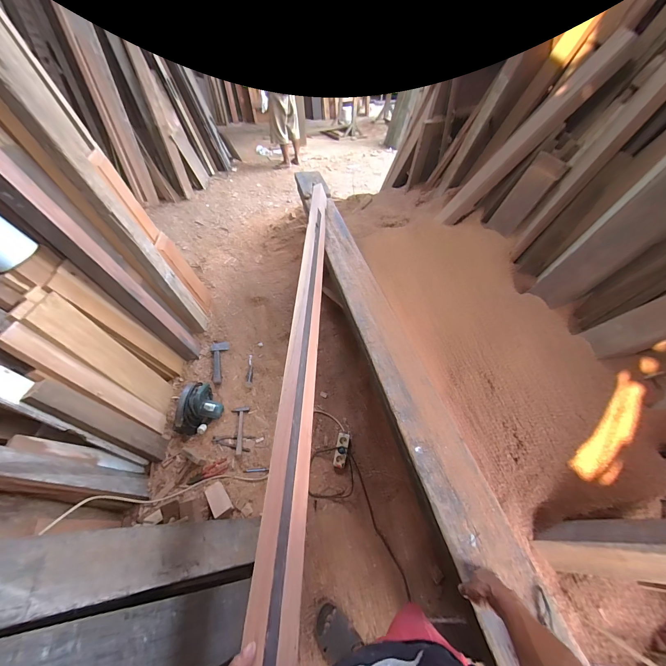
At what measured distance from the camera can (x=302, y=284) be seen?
3.695ft

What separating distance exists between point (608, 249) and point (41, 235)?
2104 mm

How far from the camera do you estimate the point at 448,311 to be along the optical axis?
124.9 cm

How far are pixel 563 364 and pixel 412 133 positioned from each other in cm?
189.9

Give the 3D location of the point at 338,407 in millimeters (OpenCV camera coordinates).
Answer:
(29, 417, 1633)

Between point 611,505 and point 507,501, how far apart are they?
279 millimetres

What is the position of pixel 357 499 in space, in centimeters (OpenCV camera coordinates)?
(11.1, 75.6, 131.4)

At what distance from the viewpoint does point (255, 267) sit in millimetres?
2480

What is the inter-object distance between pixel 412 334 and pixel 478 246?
0.571 meters

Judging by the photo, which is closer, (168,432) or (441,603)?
(441,603)

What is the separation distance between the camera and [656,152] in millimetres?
859

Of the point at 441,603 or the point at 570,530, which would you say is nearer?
the point at 570,530

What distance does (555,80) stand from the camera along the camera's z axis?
1.166 metres

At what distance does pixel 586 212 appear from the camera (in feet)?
3.463

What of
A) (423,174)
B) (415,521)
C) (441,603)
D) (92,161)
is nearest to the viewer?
(441,603)

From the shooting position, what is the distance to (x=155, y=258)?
1.624 metres

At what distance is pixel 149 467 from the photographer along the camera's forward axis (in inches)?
55.57

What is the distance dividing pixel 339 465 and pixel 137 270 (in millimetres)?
1483

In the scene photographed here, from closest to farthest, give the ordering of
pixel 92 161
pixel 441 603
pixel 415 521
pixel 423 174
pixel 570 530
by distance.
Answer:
pixel 570 530 → pixel 441 603 → pixel 415 521 → pixel 92 161 → pixel 423 174

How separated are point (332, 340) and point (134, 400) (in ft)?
3.579

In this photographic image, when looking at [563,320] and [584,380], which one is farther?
[563,320]

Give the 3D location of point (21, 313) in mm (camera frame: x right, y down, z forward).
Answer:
(-1222, -76, 1136)

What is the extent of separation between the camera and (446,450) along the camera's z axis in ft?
2.858
